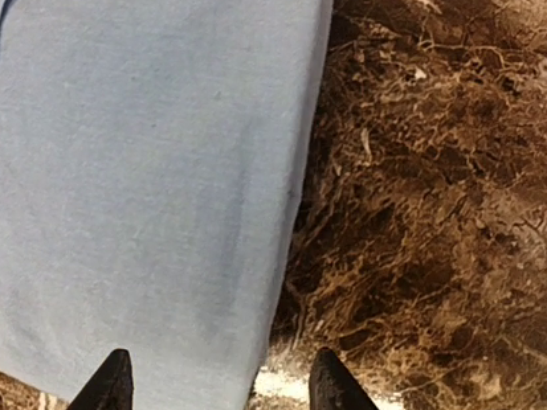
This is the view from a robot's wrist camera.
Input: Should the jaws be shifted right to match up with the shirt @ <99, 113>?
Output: nope
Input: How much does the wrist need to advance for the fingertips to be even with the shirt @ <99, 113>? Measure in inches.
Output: 3.2 in
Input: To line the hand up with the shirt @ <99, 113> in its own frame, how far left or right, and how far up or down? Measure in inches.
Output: 1.7 in to the left, 1.1 in up
